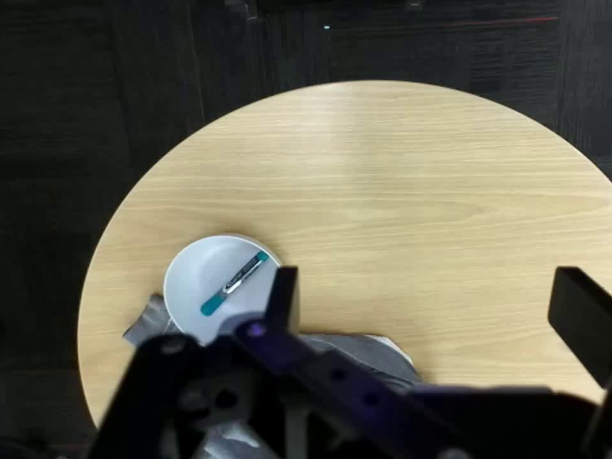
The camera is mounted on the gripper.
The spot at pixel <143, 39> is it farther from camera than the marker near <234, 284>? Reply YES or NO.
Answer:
YES
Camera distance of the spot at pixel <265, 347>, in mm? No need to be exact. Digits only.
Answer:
109
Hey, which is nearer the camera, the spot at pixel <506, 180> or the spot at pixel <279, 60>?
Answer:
spot at pixel <506, 180>
